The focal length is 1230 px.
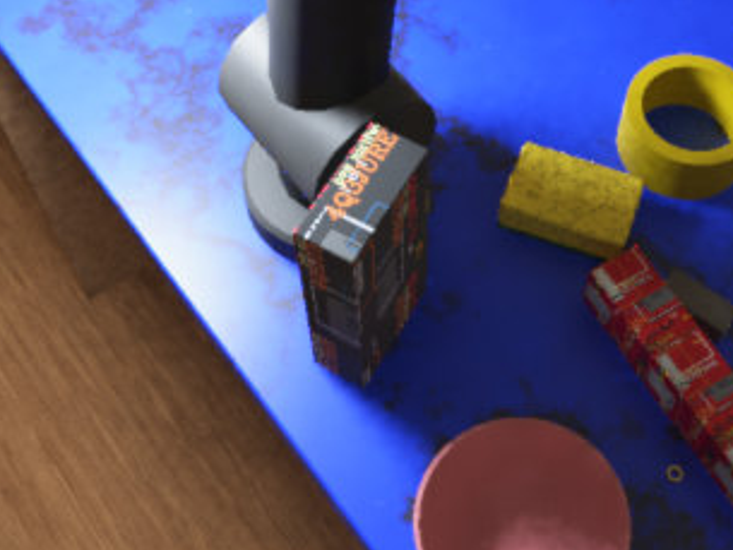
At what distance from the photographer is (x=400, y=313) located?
2.691 feet

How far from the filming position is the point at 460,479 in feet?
2.548

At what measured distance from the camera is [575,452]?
767 millimetres

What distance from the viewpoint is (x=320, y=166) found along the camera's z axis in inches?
29.38

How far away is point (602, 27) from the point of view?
96.2 cm

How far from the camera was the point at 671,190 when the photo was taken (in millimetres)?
877
